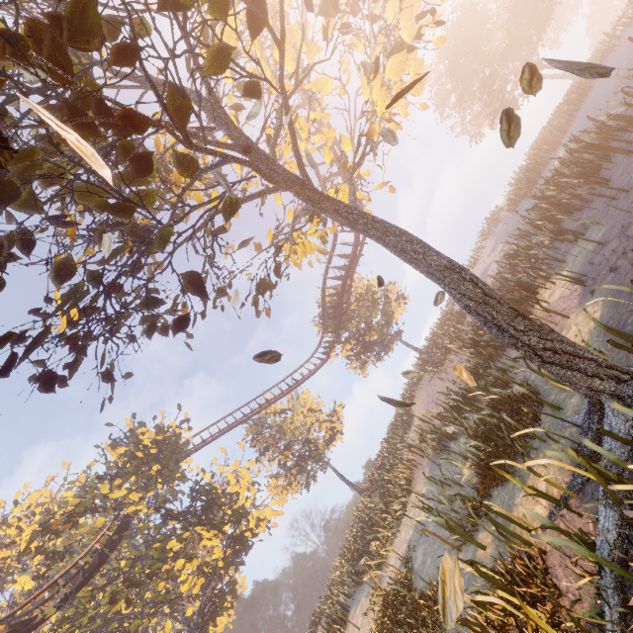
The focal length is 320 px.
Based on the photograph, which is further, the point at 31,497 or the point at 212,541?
the point at 31,497

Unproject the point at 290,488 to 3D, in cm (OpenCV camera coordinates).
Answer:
(-265, 1732, 3195)

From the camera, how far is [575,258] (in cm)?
936

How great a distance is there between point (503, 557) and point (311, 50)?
1085 centimetres

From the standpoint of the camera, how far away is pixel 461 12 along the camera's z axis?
2586cm

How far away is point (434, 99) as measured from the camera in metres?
45.8

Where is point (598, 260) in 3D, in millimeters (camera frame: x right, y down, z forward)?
(6956, -1377, 7797)

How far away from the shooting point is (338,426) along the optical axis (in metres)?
31.9

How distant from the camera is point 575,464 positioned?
5160 millimetres

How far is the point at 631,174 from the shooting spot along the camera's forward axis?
8.20 m

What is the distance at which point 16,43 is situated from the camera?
8.00 ft

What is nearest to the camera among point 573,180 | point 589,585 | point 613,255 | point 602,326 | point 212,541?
point 589,585

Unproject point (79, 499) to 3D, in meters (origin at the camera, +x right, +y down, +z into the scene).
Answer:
(-14.29, 11.07, 19.09)

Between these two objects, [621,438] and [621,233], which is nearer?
[621,438]

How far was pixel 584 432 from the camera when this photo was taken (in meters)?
4.67

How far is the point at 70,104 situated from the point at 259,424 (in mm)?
34638

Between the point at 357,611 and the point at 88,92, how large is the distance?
854 inches

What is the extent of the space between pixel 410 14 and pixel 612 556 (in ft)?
28.0

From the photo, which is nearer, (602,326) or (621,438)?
(621,438)

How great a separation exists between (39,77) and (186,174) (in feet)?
5.60

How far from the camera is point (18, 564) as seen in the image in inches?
1131

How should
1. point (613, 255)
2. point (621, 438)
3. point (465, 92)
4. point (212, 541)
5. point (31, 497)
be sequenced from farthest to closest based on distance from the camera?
point (31, 497) > point (465, 92) > point (212, 541) > point (613, 255) > point (621, 438)

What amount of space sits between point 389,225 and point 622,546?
4.78 meters
